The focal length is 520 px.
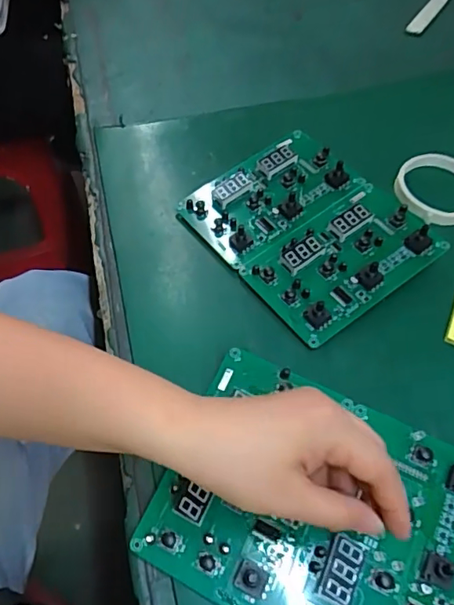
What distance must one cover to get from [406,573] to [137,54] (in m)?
0.651

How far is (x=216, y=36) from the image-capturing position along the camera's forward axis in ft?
2.401

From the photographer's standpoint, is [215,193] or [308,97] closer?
[215,193]

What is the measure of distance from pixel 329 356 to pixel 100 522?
0.769 metres

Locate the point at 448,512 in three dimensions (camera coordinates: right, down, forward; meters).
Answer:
(0.146, 0.142, 0.377)

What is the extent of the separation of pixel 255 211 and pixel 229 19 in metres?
0.393

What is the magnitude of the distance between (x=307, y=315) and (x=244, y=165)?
188 mm

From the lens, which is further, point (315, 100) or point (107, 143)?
point (315, 100)

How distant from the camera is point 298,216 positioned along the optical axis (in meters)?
0.524

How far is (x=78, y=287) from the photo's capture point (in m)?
0.594

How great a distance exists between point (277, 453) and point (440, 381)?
242 millimetres

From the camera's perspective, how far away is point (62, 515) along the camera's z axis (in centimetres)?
98.1

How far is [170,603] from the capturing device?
1.128 feet

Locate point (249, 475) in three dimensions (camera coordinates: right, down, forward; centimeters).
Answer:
(1.0, 8.9, 27.2)

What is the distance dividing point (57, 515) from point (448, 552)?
81.3 centimetres

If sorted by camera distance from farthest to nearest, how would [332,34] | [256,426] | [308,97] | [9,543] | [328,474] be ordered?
[332,34], [308,97], [9,543], [328,474], [256,426]

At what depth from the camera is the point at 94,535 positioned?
1.009 meters

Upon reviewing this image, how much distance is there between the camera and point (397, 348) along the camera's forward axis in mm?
470

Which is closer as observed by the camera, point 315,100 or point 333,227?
point 333,227

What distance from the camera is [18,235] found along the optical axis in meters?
1.305

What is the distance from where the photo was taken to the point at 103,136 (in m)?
0.594

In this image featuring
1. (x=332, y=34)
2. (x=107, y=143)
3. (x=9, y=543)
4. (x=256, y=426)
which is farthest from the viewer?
(x=332, y=34)

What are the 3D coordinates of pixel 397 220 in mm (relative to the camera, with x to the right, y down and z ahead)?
(157, -78, 517)
